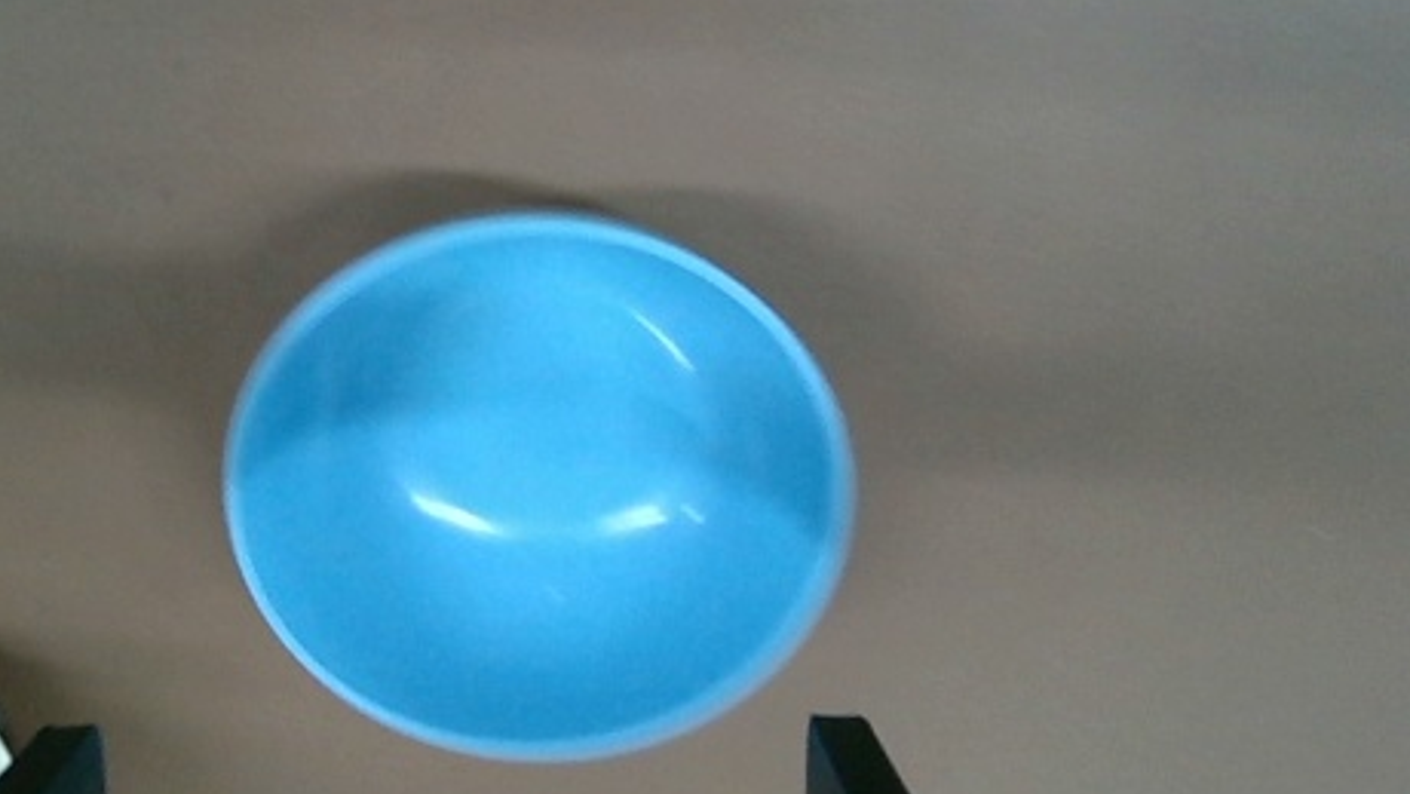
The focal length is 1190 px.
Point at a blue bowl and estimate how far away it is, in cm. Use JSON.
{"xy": [544, 467], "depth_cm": 30.8}
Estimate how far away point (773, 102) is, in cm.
28.2
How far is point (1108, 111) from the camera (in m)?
0.28
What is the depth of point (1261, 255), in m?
0.29
